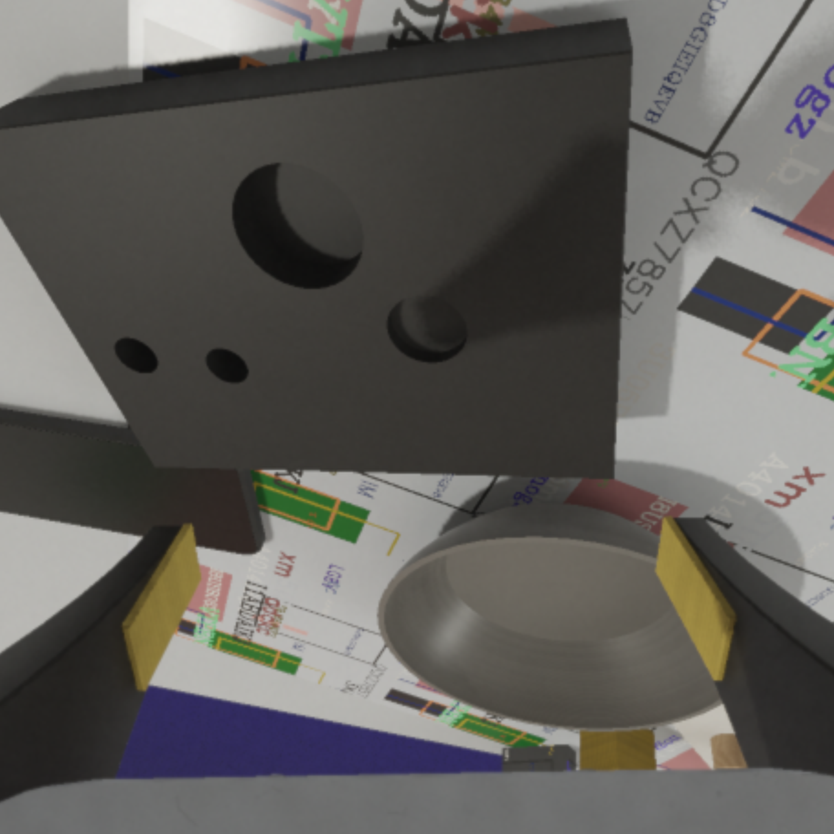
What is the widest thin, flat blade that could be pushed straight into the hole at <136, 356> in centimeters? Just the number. 1.4
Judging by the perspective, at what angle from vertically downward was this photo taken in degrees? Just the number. 44
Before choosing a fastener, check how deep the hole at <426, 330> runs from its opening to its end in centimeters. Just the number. 0.5
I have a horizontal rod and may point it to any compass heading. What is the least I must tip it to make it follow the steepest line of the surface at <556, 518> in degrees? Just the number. 57
